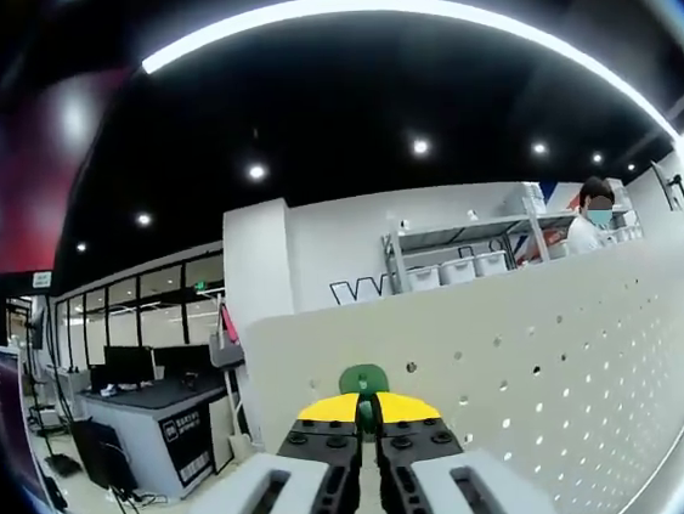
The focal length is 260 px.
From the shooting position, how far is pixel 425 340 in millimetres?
119

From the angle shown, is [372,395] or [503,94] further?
[503,94]

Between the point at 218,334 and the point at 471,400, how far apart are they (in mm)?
2443

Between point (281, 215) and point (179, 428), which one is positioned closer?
point (179, 428)

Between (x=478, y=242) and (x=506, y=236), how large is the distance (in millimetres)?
398

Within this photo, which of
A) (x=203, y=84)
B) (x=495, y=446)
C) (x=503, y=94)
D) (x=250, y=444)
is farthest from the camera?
(x=503, y=94)

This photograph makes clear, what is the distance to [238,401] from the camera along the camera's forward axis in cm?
199.5

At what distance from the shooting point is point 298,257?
8.950 feet

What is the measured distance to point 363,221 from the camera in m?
2.791

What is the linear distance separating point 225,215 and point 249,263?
676 mm

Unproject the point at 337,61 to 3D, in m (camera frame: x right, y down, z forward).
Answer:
(-0.080, -1.655, 1.708)

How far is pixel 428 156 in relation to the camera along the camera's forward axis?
2793 millimetres

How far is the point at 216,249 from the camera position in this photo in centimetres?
327.8

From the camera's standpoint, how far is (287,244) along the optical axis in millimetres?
2522

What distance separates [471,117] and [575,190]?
2490mm

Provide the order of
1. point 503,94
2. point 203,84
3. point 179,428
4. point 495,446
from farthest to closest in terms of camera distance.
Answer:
point 503,94
point 203,84
point 179,428
point 495,446

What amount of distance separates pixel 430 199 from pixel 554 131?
85.05 inches

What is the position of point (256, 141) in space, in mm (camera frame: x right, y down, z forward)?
(-899, -1205, 2388)

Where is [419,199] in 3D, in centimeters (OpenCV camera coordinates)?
(89.2, -67.3, 284.0)

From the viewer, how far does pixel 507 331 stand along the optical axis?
0.116 meters

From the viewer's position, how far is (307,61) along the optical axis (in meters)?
1.676

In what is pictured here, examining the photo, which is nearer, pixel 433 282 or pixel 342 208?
pixel 433 282

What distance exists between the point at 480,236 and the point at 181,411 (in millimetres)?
3222
